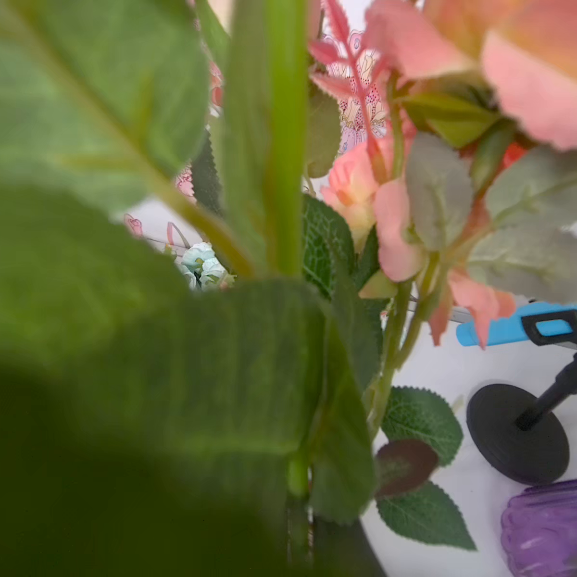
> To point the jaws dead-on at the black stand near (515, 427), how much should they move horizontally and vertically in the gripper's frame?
27.0 centimetres right, 25.0 centimetres down
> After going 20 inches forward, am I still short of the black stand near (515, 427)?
no
